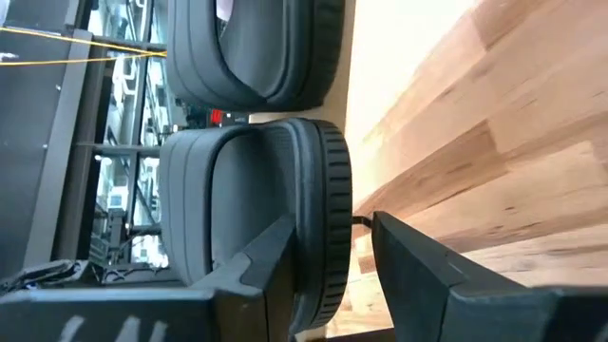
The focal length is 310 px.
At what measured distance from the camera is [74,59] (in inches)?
136.37

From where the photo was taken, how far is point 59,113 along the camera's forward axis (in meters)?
3.28

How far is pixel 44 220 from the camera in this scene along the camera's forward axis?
297.6 centimetres

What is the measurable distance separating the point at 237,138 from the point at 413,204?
0.23 metres

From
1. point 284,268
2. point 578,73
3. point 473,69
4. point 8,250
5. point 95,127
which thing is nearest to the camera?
point 284,268

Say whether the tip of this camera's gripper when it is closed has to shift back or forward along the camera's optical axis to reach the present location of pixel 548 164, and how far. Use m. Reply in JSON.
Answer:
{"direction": "forward", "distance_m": 0.078}

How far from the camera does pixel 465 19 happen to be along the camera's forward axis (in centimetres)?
24.8

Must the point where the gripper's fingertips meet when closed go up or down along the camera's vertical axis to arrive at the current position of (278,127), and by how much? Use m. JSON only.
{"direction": "up", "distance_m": 0.033}

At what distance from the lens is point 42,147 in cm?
314.9

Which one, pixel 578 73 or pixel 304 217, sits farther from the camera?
pixel 578 73

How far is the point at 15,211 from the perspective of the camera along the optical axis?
2917mm

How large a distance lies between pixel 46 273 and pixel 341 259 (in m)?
0.60

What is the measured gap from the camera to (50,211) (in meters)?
3.02

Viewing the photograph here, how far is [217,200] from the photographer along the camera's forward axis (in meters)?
0.13

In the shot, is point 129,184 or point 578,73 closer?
point 578,73

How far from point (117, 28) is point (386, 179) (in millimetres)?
4584

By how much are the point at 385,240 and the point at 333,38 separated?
0.202ft

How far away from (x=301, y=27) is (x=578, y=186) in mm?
184

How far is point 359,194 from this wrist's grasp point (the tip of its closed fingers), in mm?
307

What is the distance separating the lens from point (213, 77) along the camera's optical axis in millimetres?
133

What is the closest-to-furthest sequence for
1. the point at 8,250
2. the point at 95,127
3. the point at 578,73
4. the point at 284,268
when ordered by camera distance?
1. the point at 284,268
2. the point at 578,73
3. the point at 8,250
4. the point at 95,127

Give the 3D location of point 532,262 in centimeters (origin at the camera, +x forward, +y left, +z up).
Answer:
(19.6, -14.3, -5.8)

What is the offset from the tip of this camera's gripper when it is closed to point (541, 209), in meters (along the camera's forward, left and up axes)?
(0.082, -0.134, -0.005)

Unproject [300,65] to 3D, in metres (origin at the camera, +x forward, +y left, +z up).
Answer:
(0.095, 0.003, 0.033)

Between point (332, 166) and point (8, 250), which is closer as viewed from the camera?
point (332, 166)

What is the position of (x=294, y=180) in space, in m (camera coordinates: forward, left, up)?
(0.096, 0.005, -0.002)

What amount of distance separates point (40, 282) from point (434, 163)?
59.0 centimetres
